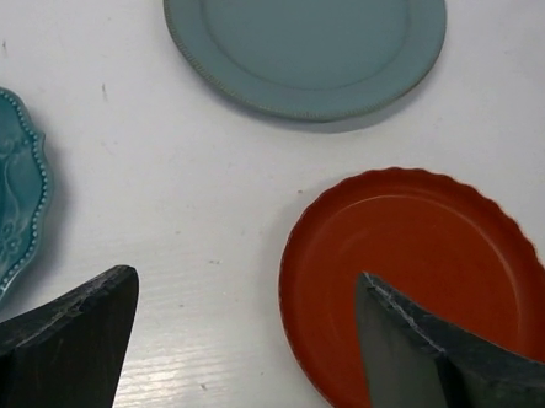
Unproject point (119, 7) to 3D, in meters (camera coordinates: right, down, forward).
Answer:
(-0.120, -0.154, 0.384)

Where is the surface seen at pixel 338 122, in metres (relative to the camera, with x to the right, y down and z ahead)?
(0.048, -0.059, 0.358)

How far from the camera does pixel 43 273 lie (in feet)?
0.97

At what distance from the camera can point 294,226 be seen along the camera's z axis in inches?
11.97

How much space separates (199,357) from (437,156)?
0.713 feet

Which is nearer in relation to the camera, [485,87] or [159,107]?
[159,107]

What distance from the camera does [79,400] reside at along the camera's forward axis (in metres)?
0.10

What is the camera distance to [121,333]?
0.13m

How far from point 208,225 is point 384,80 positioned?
0.549ft

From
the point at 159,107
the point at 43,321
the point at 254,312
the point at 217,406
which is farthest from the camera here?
the point at 159,107

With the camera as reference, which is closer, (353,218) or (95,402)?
(95,402)

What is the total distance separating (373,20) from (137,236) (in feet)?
0.82

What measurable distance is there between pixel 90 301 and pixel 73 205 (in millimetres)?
222

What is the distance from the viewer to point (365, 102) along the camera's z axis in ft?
1.15

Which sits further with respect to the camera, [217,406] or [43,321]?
[217,406]

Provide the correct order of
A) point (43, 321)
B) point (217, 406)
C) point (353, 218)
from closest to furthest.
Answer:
point (43, 321) < point (217, 406) < point (353, 218)

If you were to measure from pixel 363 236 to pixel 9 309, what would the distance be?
22.6 cm

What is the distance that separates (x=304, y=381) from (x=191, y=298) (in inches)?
3.35

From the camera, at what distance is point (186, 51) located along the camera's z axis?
351 millimetres

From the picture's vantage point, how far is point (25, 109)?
313 mm

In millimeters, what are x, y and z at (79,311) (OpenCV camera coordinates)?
(-43, 24, 104)

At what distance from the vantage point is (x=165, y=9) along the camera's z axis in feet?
1.20

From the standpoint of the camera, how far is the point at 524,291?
1.016ft
